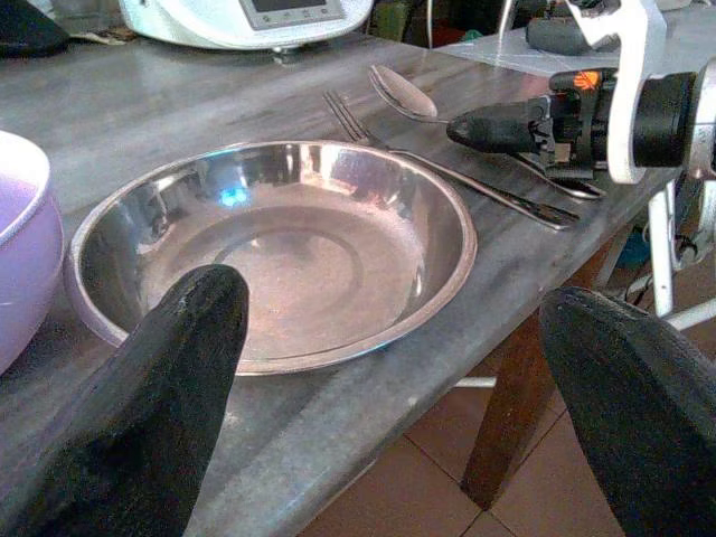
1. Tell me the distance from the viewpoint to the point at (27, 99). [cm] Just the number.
40.8
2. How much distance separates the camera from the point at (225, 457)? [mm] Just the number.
146
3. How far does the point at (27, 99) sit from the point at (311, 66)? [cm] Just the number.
26.9
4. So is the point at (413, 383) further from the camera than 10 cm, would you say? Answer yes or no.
yes
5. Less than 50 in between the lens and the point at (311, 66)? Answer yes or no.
yes
